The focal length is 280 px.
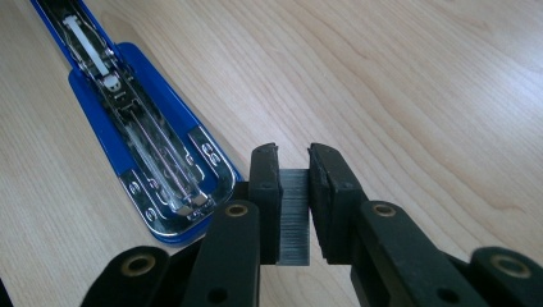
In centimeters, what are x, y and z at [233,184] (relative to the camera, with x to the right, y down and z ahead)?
(-2.0, 1.7, 15.2)

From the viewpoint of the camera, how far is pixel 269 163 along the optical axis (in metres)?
0.088

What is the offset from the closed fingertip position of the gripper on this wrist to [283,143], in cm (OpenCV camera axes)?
(-0.1, -1.2, 6.4)

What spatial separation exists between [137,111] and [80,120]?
48 millimetres

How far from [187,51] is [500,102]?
0.720 ft

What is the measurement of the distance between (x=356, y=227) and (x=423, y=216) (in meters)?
0.115

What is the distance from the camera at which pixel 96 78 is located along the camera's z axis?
0.155 metres

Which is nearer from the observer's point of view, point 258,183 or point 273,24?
point 258,183

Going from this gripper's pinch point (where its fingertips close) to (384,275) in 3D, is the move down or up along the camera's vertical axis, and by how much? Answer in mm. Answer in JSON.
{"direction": "down", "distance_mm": 18}

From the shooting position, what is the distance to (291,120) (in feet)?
0.595

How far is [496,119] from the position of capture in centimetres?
18.5

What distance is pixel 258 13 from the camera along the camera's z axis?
0.209m

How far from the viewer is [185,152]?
0.157 meters

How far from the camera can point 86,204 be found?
0.160 meters

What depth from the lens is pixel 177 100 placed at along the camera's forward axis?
0.171 m

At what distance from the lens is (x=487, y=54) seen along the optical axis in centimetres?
20.2

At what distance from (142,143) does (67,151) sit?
5.5 centimetres

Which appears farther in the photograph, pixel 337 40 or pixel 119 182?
pixel 337 40

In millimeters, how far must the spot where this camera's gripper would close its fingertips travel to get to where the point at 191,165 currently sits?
68

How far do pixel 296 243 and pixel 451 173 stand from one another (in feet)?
0.436

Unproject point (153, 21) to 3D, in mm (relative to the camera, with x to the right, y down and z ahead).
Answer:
(-87, -97, 203)

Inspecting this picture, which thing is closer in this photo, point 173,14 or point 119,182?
point 119,182

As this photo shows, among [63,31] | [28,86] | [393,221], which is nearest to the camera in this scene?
[393,221]

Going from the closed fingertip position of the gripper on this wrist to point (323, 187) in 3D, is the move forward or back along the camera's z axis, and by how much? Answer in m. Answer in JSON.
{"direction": "back", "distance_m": 0.029}

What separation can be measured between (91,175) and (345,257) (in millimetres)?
156

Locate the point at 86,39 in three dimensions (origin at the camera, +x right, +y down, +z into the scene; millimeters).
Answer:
(-105, -65, 157)

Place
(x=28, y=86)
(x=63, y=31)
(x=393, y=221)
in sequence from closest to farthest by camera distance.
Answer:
1. (x=393, y=221)
2. (x=63, y=31)
3. (x=28, y=86)
